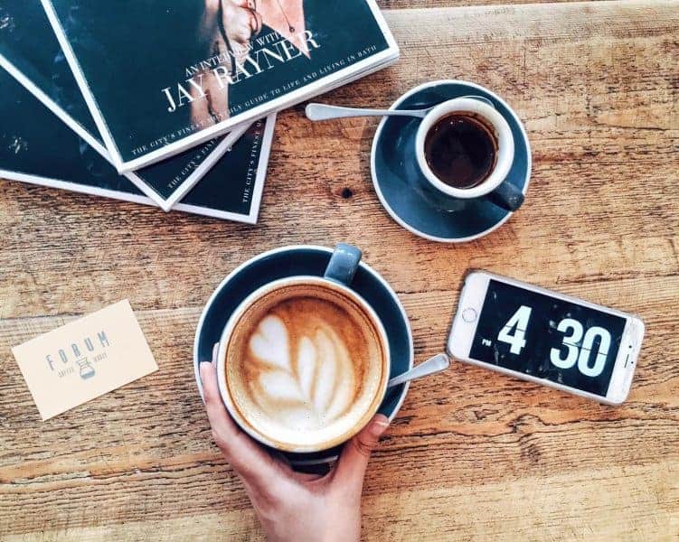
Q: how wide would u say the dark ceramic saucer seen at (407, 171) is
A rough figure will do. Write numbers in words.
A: Eleven centimetres
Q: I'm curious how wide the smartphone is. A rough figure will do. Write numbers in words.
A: Seven centimetres
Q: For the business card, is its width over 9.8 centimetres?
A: Nope
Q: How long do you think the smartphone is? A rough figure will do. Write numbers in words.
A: Thirteen centimetres
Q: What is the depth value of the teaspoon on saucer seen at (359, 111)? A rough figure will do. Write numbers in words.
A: Sixty-four centimetres
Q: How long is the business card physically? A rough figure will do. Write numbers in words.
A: Nine centimetres
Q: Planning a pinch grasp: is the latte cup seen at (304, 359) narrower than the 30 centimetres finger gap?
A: Yep
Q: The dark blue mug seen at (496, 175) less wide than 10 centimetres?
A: Yep
